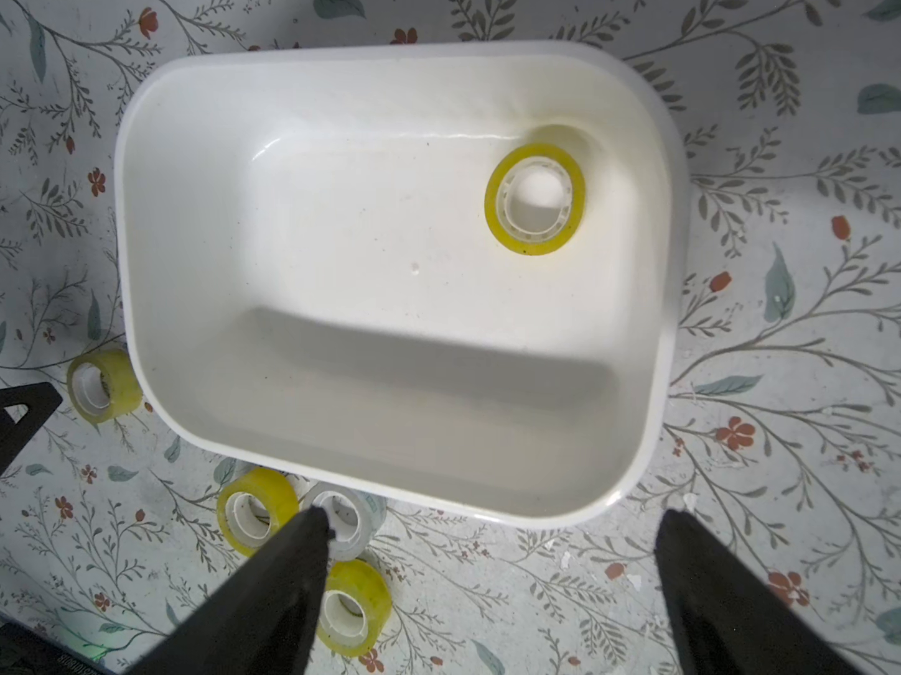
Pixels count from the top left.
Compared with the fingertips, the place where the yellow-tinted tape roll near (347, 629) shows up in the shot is lower.
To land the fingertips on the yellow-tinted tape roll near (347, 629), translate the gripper 9.5 centimeters to the left, 20.2 centimeters down and 8.3 centimeters forward.
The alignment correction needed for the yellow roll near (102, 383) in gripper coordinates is 28.7 centimeters to the left and 10.0 centimeters down.
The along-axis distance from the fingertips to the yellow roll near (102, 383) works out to 17.7 centimeters.
